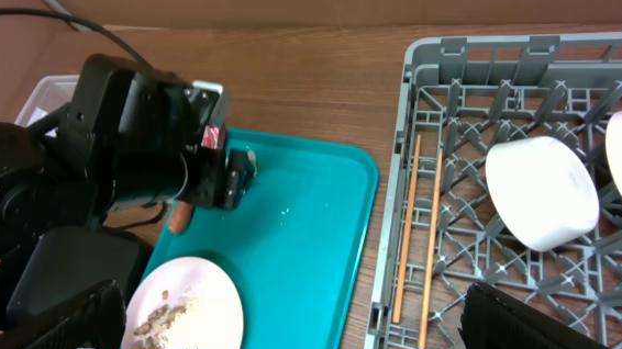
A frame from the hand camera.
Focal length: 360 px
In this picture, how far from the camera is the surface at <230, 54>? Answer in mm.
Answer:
Its depth is about 679mm.
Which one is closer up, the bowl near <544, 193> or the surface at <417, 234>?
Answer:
the bowl near <544, 193>
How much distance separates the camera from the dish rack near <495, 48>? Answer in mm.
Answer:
Close to 434mm.
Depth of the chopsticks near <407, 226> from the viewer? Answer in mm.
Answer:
It's about 444mm away.
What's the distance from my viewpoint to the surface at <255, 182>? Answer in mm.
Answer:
Maybe 546mm.
